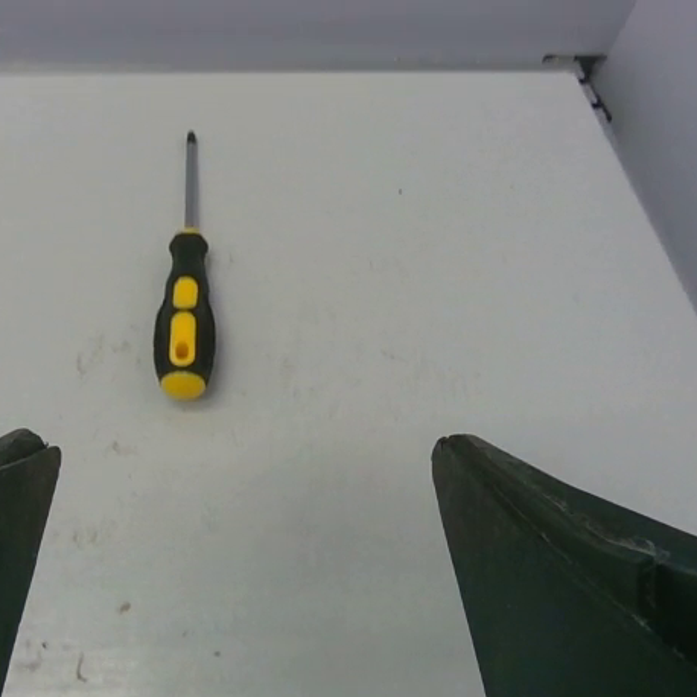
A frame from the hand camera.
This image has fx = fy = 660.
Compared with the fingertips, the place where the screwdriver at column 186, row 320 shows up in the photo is higher.
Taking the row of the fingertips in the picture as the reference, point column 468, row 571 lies below it.
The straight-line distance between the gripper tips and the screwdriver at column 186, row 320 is 173mm.
